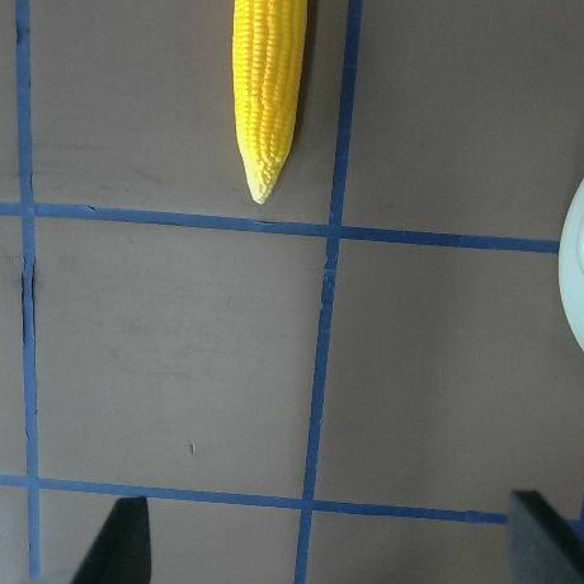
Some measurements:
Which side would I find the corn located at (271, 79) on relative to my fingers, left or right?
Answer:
Left.
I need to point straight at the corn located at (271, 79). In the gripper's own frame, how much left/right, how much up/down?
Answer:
17 mm to the left, 176 mm up.
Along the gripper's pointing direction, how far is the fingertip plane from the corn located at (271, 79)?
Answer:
245 mm.
